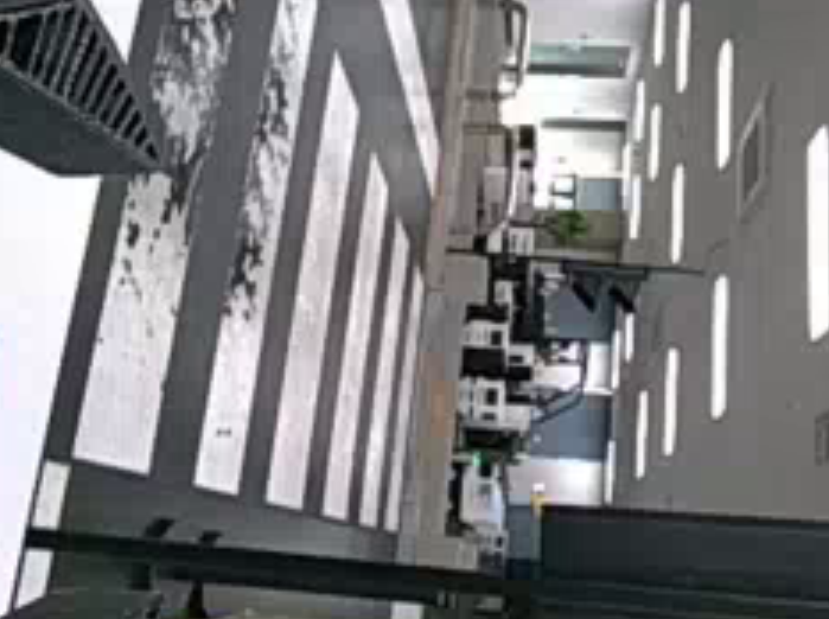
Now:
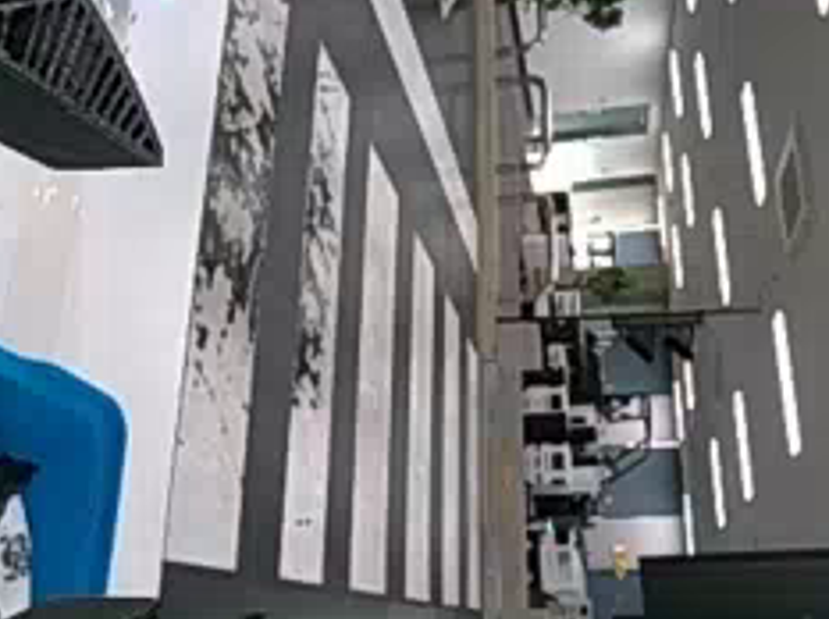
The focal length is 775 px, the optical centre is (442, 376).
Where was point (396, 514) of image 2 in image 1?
[322, 432]
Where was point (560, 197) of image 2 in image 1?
[527, 132]
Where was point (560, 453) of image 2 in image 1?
[494, 389]
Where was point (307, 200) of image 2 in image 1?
[261, 104]
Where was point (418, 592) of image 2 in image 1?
[335, 510]
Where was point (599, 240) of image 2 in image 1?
[562, 180]
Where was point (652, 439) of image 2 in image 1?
[586, 384]
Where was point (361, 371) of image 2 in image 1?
[300, 287]
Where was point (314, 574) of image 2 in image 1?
[231, 484]
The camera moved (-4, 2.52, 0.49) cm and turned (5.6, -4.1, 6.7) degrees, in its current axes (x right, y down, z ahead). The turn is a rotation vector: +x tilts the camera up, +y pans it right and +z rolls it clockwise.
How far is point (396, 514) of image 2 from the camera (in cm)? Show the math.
In image 1: (322, 432)
Lens distortion: small
Without the rotation = (322, 432) rotated by (-5.6, 4.1, -6.7) degrees = (389, 519)
Shift in x = 389 - 396 = -7 px, too small to triangulate
Depth by eye: about 413.5 cm
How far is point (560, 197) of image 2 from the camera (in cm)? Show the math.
In image 1: (527, 132)
Lens distortion: small
Without the rotation = (527, 132) rotated by (-5.6, 4.1, -6.7) degrees = (556, 200)
Shift in x = 556 - 560 = -4 px, too small to triangulate
Depth by eye: about 940.9 cm
